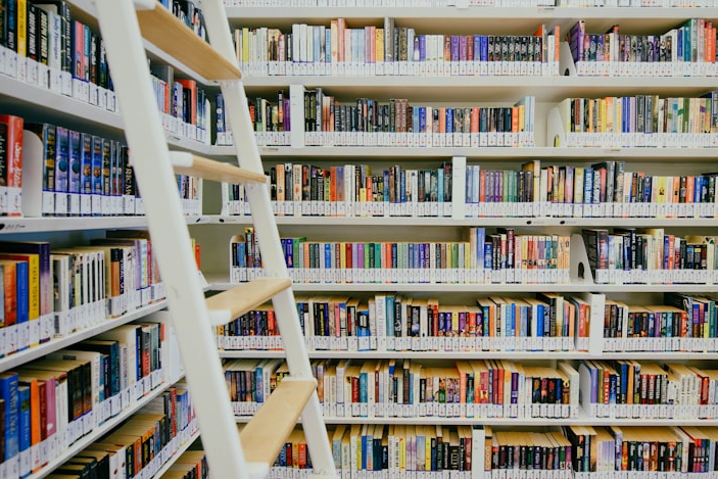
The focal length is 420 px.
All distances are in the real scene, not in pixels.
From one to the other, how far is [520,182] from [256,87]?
1463mm

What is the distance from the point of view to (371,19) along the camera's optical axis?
2.18 m

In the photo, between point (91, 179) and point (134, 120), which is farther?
point (91, 179)

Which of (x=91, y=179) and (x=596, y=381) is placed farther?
(x=596, y=381)

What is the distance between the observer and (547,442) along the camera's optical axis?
7.15 ft

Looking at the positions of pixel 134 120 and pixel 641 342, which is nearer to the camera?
pixel 134 120

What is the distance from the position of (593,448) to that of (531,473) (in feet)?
1.14

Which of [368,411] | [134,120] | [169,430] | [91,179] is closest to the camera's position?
[134,120]

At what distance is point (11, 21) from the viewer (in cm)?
118

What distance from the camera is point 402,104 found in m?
2.16

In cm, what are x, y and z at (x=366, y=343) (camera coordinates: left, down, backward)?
(-5, 54, -223)

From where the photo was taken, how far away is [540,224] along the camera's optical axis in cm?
208

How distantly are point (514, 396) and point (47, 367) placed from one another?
1.97 metres

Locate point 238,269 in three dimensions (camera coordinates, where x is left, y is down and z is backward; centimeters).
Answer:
(61, 15, -228)

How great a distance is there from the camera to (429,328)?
2207mm

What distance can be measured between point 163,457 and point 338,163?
5.29 ft

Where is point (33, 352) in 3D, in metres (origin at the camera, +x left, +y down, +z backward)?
(0.85, 0.30, -1.22)

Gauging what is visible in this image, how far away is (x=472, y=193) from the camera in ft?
7.02

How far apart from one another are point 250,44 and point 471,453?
2.40m

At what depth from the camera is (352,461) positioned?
226 centimetres

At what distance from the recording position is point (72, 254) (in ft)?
4.54

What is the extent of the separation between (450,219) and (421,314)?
1.70 ft

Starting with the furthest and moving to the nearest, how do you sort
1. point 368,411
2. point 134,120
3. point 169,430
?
point 368,411
point 169,430
point 134,120
